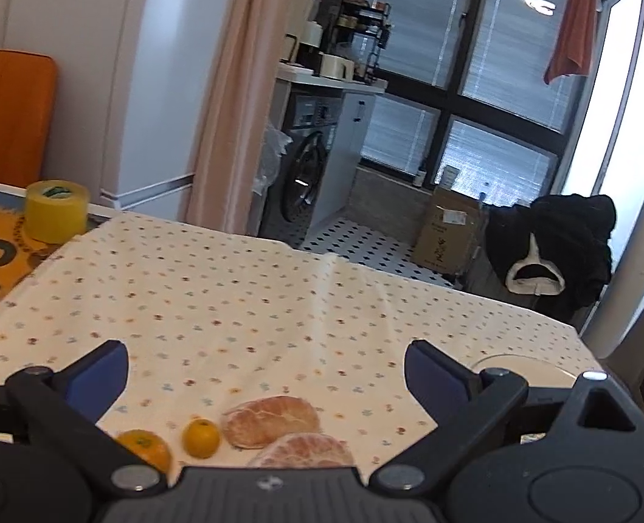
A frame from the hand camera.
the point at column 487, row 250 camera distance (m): 1.3
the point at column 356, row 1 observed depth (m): 2.5
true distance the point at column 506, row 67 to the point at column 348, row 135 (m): 1.1
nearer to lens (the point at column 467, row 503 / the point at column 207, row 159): point at column 467, row 503
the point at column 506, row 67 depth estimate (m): 2.5
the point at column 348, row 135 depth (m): 2.4
